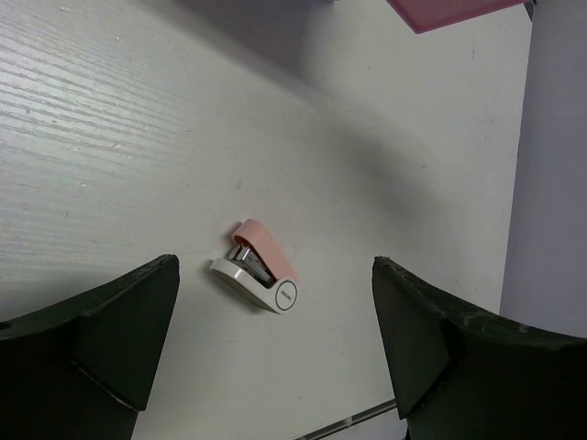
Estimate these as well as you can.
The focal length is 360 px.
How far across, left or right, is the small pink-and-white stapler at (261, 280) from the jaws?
Left: 1.1 centimeters
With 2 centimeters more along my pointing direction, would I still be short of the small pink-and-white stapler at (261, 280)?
Yep
